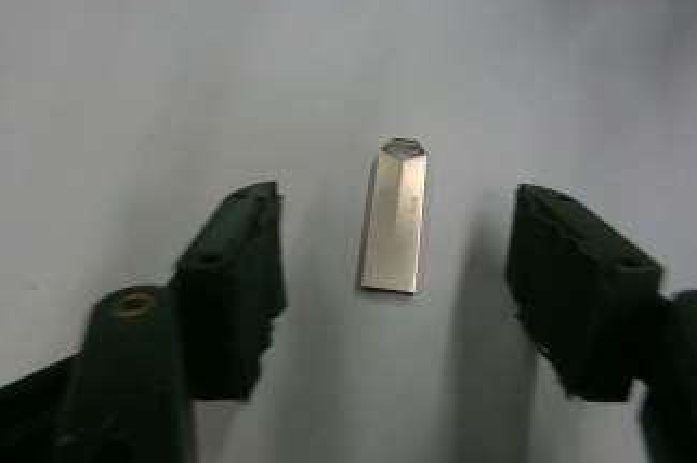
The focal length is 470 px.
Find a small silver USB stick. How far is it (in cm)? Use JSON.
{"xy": [392, 221], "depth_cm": 11.4}
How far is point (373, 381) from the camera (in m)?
0.101
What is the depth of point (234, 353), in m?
0.070
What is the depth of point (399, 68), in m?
0.133
